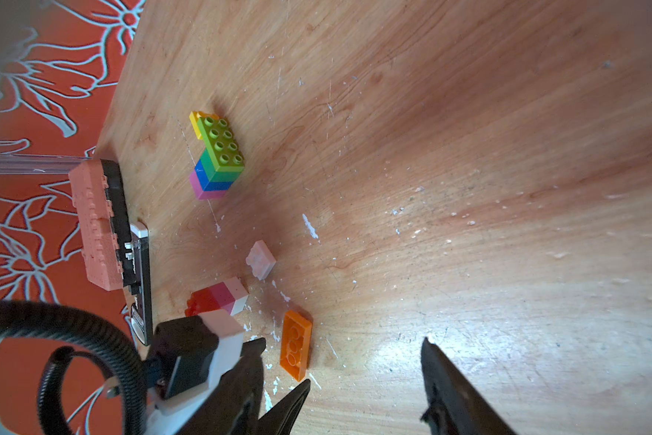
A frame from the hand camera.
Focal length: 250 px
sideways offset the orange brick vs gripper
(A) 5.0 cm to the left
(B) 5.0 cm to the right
A
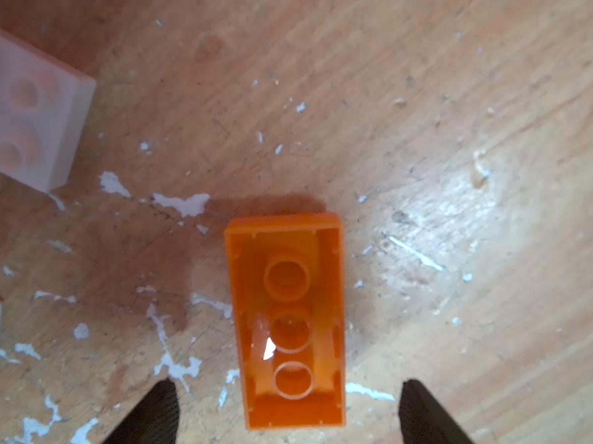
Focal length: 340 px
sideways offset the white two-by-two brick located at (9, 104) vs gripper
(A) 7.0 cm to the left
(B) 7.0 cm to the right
A
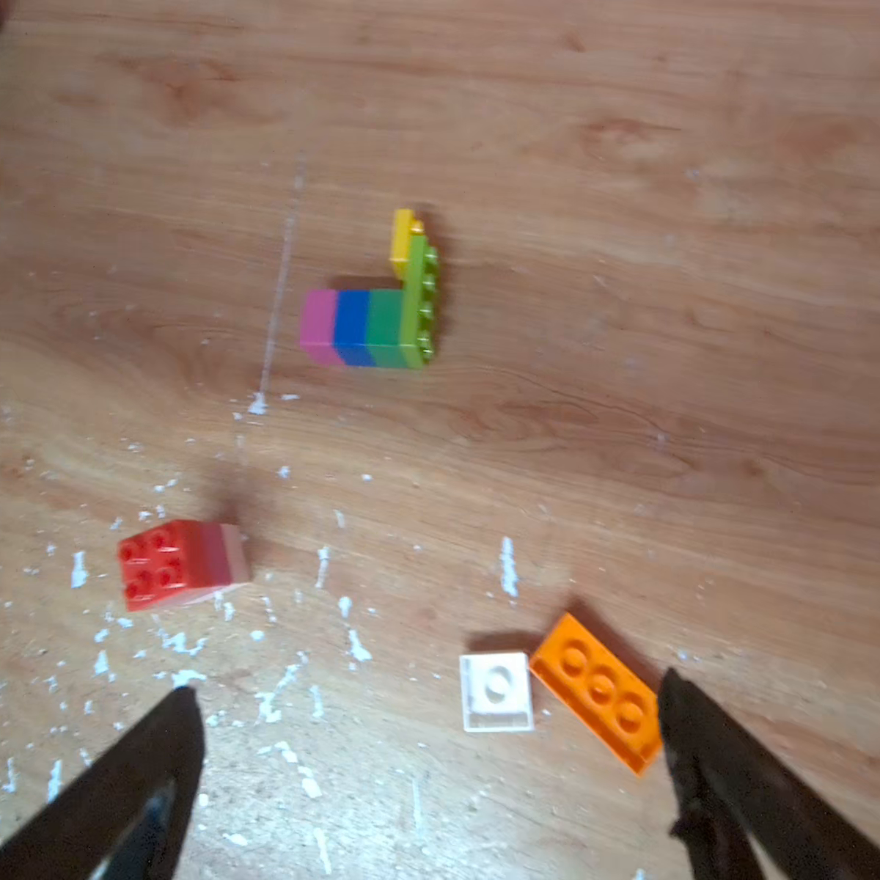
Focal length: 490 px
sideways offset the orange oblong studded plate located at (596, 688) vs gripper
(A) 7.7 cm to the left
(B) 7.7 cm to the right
B
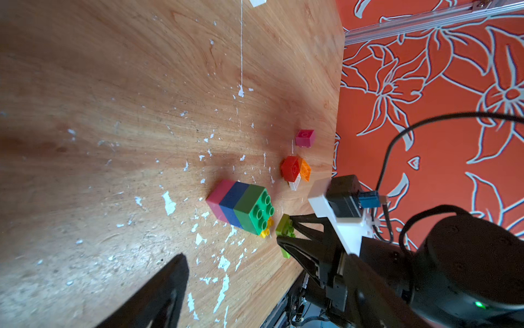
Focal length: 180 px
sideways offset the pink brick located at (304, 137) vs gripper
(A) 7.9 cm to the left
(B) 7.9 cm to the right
B
